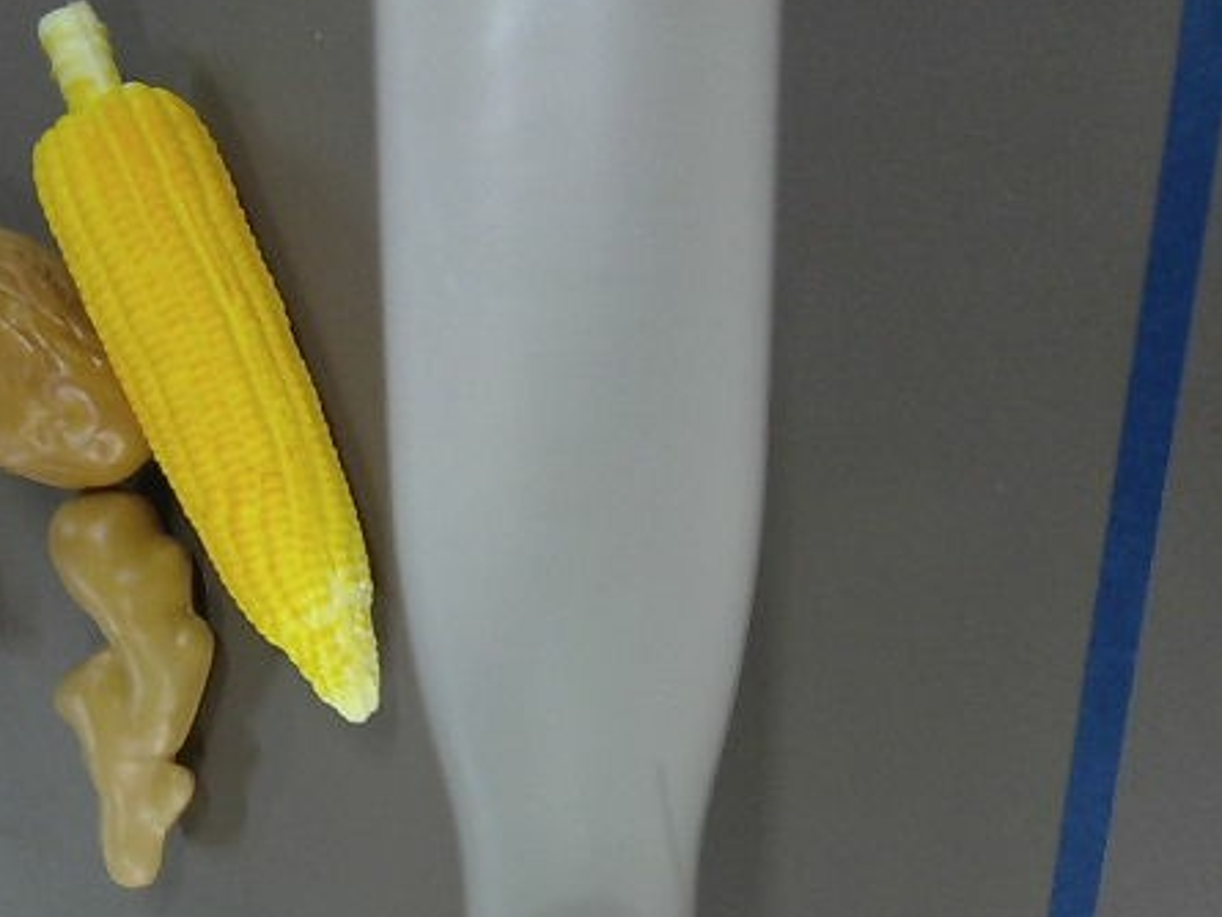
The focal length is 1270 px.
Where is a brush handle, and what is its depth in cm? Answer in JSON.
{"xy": [578, 133], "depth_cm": 13.2}
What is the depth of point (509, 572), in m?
0.136
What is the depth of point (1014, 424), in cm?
28.5
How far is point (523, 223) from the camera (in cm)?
13.3
